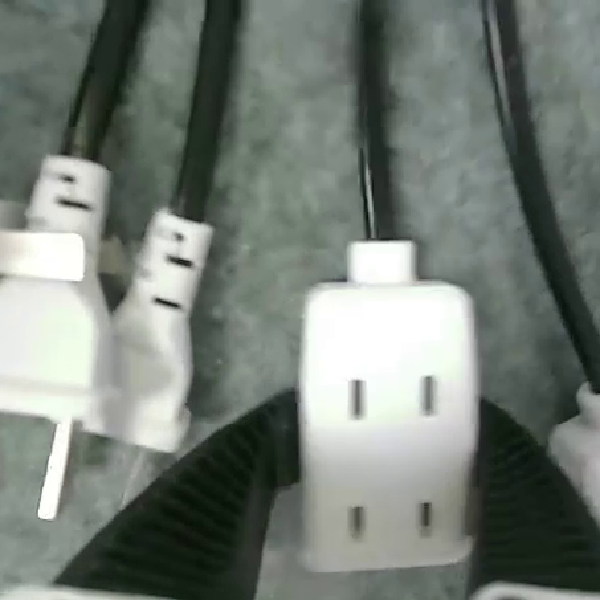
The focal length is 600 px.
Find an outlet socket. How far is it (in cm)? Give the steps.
Position in the image: (387, 345)
Opposite edges: (388, 241), (388, 567)
Span in pixels = 567 − 241 = 326 px
True span ≈ 5.9 cm
Distance from the camera = focal length × true span ÷ span in pixels = 600 × 5.9 ÷ 326 = 10.9 cm
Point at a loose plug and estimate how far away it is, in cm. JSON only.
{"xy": [23, 333], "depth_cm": 8.4}
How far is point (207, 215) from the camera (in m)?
0.10
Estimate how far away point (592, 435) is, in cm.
11.8
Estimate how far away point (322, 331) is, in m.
0.10
